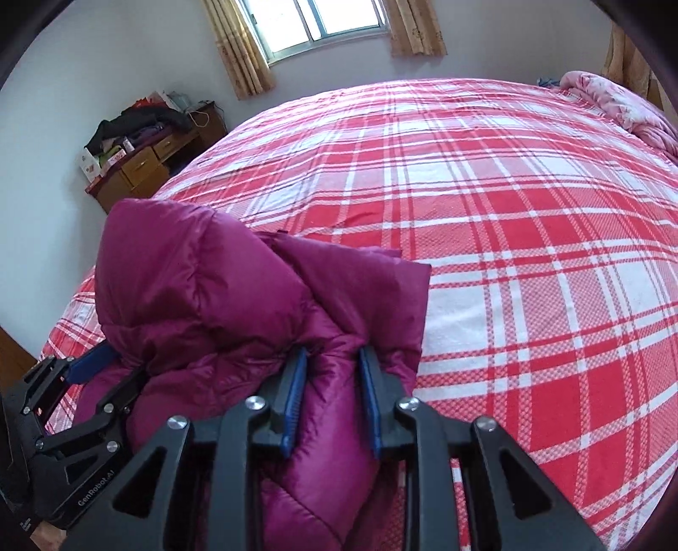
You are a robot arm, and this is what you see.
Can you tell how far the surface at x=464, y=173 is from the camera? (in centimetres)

It's roughly 21 centimetres from the lens.

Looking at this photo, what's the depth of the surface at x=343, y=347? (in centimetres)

Roughly 11 centimetres.

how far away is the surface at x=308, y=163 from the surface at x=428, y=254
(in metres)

Straight line: 0.23 metres.

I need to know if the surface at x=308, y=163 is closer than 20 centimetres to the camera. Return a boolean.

False

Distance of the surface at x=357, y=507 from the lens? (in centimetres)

About 7 centimetres.

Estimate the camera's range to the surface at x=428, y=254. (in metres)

I'd estimate 0.16 metres.

